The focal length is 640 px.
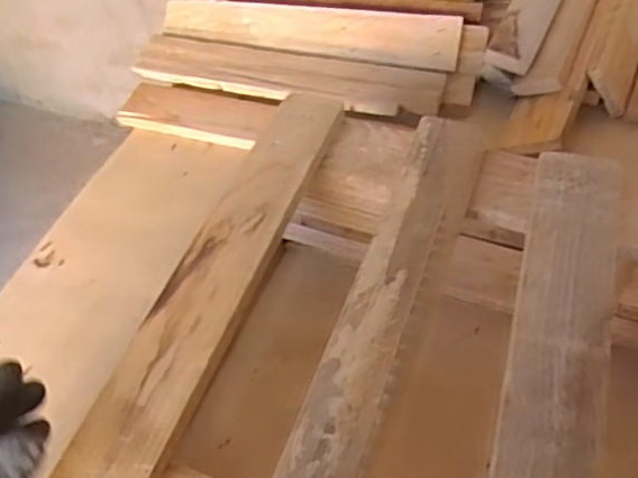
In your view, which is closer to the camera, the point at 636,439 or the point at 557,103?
the point at 636,439

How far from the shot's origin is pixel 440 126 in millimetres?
469

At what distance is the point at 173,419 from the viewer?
0.336m

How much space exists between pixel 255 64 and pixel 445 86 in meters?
0.212

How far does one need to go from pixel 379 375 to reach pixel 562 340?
10.4 cm

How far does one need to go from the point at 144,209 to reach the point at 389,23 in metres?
0.329

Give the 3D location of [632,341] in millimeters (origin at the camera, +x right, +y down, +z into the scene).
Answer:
(232, 76, 478)

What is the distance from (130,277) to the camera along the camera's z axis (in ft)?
1.868

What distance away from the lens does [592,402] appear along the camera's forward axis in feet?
1.097

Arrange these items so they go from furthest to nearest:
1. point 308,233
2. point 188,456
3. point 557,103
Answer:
point 557,103 → point 308,233 → point 188,456

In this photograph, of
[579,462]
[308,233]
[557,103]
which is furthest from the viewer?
[557,103]

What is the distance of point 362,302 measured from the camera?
0.377m

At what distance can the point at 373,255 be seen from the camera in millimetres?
399

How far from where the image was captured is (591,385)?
0.340 meters

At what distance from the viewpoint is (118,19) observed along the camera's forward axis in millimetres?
1351

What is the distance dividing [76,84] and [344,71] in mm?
1088

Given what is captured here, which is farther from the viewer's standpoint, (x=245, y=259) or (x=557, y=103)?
(x=557, y=103)

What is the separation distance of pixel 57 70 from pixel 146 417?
4.698 ft

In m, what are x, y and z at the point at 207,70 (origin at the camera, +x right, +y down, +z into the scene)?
(-0.126, -0.191, 0.714)

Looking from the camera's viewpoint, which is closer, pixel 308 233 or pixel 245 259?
pixel 245 259

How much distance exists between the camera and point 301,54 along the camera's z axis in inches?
27.95

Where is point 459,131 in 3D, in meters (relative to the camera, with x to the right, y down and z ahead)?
(0.103, -0.078, 0.469)

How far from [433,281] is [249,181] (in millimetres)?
146
